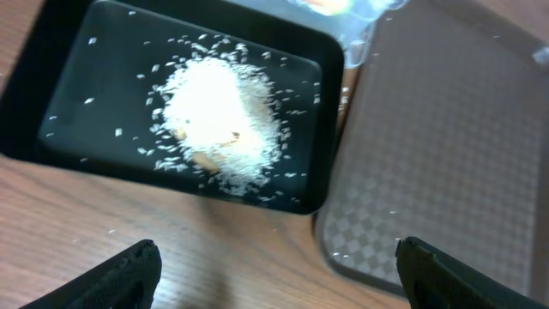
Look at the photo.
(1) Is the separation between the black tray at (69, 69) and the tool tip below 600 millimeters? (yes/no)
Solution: yes
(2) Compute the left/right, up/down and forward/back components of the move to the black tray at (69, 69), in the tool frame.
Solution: 193 millimeters to the left, 30 millimeters up, 195 millimeters forward
